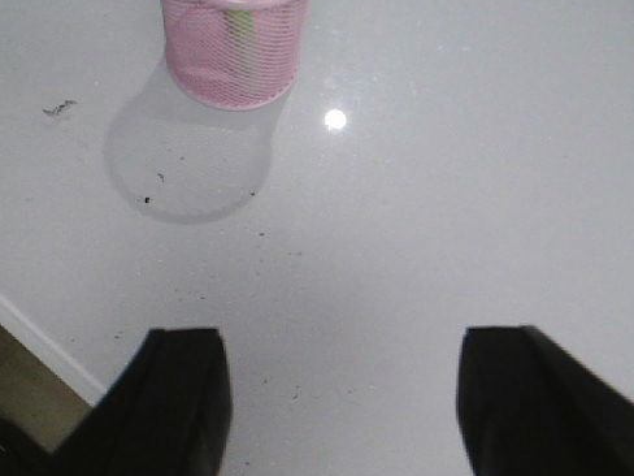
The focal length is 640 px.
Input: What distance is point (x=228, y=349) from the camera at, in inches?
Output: 13.1 inches.
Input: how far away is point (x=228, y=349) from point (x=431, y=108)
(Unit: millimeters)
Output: 198 millimeters.
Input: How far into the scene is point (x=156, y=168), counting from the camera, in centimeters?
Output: 36.2 centimeters.
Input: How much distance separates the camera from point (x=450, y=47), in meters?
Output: 0.426 meters.
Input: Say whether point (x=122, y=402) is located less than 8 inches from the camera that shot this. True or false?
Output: True.
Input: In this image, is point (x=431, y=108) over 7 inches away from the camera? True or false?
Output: True.
